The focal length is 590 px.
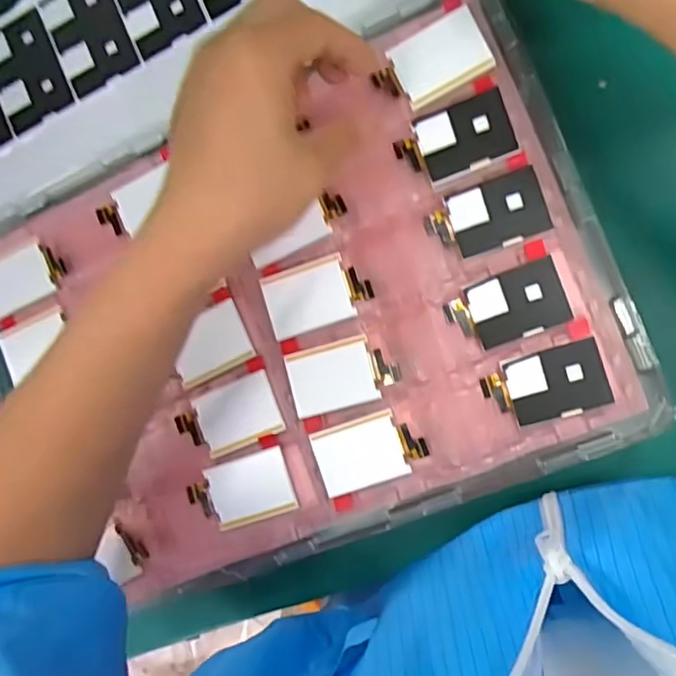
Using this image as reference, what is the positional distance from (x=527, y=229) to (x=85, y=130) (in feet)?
0.849

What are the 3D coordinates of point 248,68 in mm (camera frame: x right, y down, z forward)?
(-33, -98, 224)

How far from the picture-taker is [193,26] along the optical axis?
14.14 inches

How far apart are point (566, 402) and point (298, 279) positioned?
15.5 centimetres

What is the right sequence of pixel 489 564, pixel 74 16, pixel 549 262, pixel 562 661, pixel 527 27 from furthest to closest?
pixel 74 16 > pixel 527 27 > pixel 549 262 > pixel 489 564 > pixel 562 661

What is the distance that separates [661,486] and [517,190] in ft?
0.510

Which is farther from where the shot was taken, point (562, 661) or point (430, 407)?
point (430, 407)

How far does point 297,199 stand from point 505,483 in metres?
0.183

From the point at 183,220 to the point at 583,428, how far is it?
21.1cm

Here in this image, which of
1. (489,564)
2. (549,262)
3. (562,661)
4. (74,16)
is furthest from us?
(74,16)

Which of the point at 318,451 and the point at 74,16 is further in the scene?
the point at 74,16

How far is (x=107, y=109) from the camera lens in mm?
358

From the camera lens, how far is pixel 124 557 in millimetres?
325

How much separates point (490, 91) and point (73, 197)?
241 millimetres

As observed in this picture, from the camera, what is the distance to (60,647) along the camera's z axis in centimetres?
21.5

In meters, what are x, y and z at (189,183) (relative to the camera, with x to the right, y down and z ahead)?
(-0.057, -0.059, 0.231)

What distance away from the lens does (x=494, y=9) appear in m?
0.315

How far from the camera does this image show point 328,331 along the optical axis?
32.2 centimetres

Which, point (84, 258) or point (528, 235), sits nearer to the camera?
point (528, 235)

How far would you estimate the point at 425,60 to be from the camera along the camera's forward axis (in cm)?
31.0

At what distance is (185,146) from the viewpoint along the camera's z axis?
9.22 inches

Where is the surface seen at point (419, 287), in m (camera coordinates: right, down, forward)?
(0.042, -0.026, 0.307)

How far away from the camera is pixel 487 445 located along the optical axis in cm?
29.3
